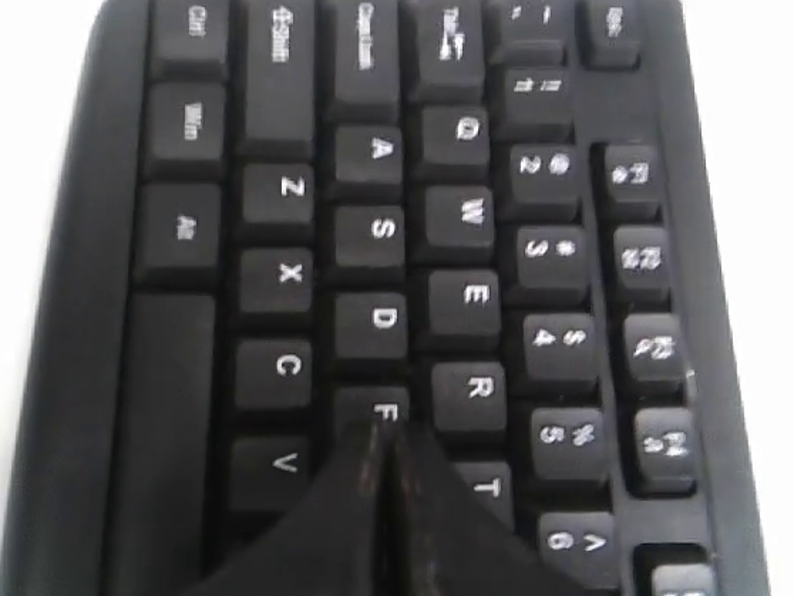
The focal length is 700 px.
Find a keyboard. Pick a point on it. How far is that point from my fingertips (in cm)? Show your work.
Where the fingertips would meet: at (386, 509), depth ≈ 12.0 cm
Keyboard: at (342, 212), depth ≈ 14.6 cm
Forward = object depth - fingertip depth = 14.6 - 12.0 = 2.6 cm
Right of the fingertips ≈ -0.9 cm
Down from the fingertips ≈ -5.5 cm
Distance = sqrt(forward^2 + right^2 + down^2) = sqrt(2.6^2 + (-0.9)^2 + (-5.5)^2) = 6.1 cm
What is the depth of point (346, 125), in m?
0.151
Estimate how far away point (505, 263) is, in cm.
14.6
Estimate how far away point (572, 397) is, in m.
0.141
